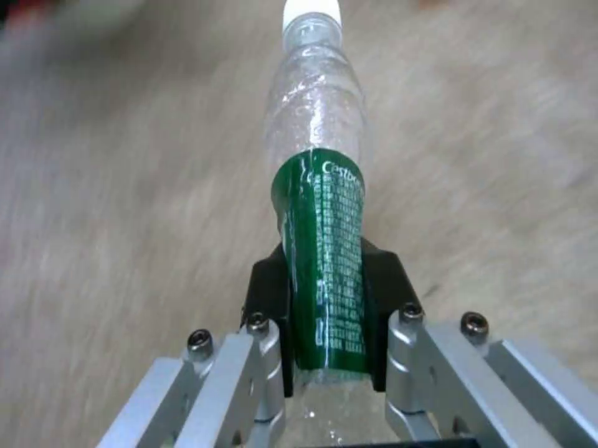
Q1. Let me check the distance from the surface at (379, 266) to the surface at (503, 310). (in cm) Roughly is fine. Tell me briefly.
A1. Best guess: 18 centimetres.

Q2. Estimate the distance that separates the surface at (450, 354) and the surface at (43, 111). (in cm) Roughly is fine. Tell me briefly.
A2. roughly 41 centimetres

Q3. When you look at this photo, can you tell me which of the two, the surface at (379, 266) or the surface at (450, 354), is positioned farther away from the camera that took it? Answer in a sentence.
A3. I'd go with the surface at (379, 266).

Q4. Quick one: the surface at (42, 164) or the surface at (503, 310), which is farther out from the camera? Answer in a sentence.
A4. It's the surface at (42, 164).

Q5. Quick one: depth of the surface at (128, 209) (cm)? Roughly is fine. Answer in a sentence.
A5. The depth is 26 centimetres.

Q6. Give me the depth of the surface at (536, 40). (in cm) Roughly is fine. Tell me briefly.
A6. Around 41 centimetres.

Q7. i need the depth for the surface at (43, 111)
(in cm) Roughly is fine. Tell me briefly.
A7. Roughly 32 centimetres from the viewpoint.

